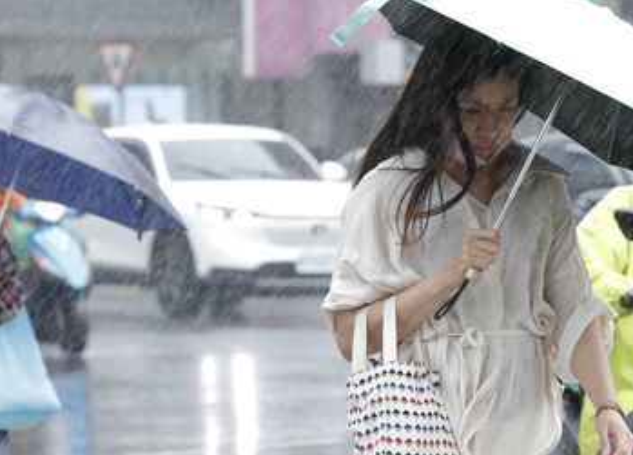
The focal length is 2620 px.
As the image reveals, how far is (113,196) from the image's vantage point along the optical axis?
27.7 ft

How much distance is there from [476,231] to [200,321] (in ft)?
57.1

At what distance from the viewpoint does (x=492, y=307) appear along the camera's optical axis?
17.5 ft

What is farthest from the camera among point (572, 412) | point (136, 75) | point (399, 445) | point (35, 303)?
point (136, 75)

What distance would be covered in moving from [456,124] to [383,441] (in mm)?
669

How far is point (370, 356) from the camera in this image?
5320 mm

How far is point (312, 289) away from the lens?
2335 cm

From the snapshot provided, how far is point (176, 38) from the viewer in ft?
185

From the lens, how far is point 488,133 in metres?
5.32

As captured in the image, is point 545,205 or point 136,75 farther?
point 136,75

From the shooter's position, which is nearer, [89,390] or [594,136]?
[594,136]

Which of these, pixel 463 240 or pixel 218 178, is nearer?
pixel 463 240

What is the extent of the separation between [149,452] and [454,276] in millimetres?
8438

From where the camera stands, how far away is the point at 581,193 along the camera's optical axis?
50.0 ft

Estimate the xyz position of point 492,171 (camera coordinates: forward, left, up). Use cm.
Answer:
(542, -36, 12)

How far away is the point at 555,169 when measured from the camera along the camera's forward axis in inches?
215

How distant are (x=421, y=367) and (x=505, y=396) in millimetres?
201

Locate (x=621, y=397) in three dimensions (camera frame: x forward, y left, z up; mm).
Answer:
(6968, -813, -455)

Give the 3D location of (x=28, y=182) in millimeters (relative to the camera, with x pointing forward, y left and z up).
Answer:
(8584, 940, 148)

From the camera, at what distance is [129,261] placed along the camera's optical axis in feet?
79.5

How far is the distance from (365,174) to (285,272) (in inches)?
689

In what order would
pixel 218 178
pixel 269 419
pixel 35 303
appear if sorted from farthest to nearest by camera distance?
pixel 218 178 > pixel 35 303 > pixel 269 419

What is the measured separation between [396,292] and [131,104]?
1731 inches
